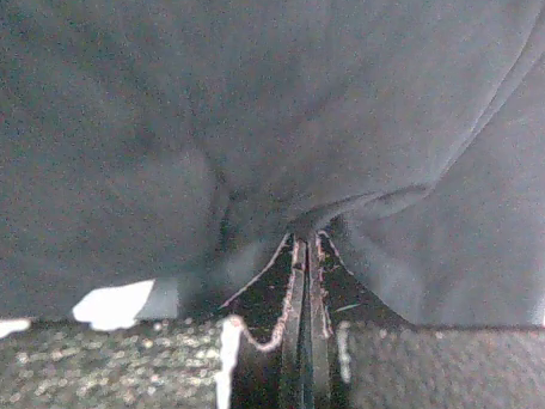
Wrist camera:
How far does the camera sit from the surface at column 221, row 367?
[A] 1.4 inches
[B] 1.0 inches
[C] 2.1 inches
A
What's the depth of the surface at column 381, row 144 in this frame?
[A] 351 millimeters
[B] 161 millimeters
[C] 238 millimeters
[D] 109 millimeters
B
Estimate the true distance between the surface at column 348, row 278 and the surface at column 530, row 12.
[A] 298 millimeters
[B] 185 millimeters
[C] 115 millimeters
C
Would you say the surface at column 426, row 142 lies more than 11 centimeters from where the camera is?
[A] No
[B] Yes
B
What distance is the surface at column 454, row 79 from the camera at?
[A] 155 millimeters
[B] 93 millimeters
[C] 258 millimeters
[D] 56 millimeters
A
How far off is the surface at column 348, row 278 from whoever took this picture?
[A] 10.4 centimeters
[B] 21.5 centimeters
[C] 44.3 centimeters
A
